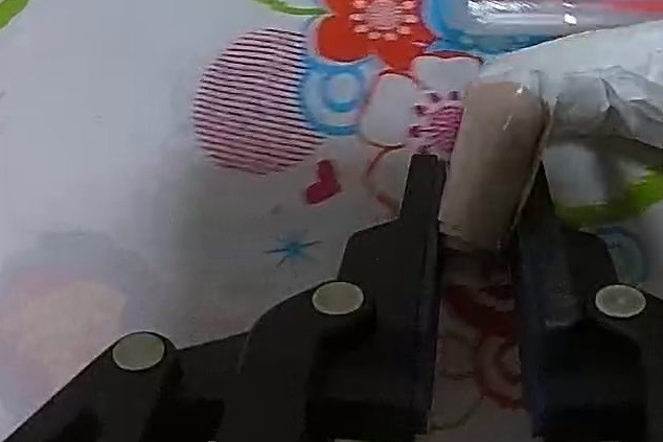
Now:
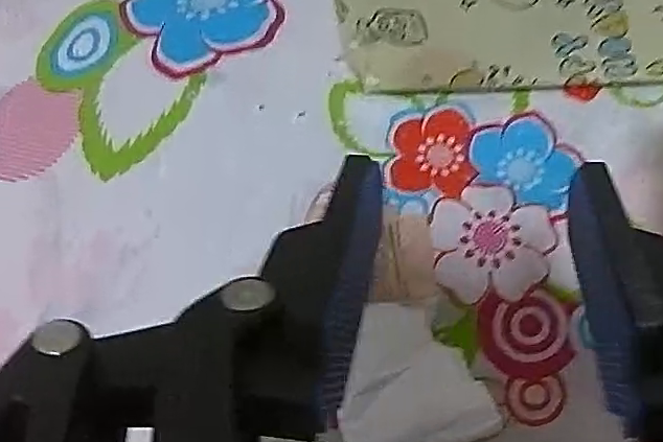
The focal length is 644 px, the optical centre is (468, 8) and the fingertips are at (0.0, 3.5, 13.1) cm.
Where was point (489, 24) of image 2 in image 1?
out of view
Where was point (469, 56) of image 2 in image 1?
out of view
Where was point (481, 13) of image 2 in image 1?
out of view
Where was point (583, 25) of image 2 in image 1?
out of view
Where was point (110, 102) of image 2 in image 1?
out of view
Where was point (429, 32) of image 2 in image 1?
out of view
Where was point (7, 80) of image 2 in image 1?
out of view
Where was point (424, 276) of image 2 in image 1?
[357, 179]
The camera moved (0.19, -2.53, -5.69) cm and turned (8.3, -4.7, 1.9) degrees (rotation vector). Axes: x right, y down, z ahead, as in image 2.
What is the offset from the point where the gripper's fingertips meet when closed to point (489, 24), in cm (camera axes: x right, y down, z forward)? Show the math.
Same point in image 1: out of view, so can't triangulate
Depth by eye ~ 21.0 cm
Right of the camera = (x - centre x) * depth / focal length = (489 - 468) * 21.0 / 644 = 0.7 cm
Down from the camera = (y - centre y) * depth / focal length = (24 - 8) * 21.0 / 644 = 0.5 cm
Offset = (right, down, depth) - fingertips = (0.7, 0.5, 21.0) - (0.0, 3.5, 13.1) = (0.7, -3.0, 7.9) cm
Would closing now pinch that exact spot? no
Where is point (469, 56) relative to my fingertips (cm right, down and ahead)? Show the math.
Same point in image 1: out of view, so can't triangulate
Depth by eye ~ 22.0 cm
Right of the camera = (x - centre x) * depth / focal length = (469 - 468) * 22.0 / 644 = 0.0 cm
Down from the camera = (y - centre y) * depth / focal length = (56 - 8) * 22.0 / 644 = 1.6 cm
Offset = (right, down, depth) - fingertips = (0.0, 1.6, 22.0) - (0.0, 3.5, 13.1) = (0.0, -1.9, 8.9) cm
Would closing now pinch that exact spot? no
